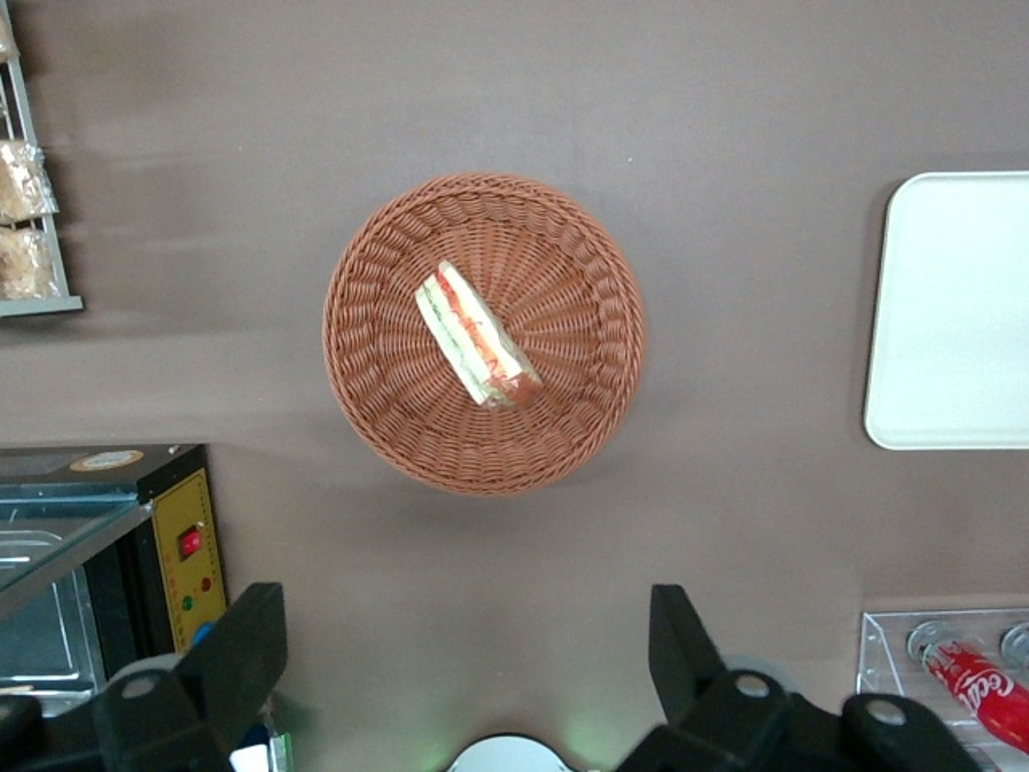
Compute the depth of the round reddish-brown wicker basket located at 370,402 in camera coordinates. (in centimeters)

60.2 cm.

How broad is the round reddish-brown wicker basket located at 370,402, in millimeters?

291 mm.

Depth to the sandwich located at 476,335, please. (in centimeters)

52.1 cm.

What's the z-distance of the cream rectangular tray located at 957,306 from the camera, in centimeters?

59.7 cm.

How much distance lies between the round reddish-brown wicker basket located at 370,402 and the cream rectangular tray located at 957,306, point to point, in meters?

0.574 m.

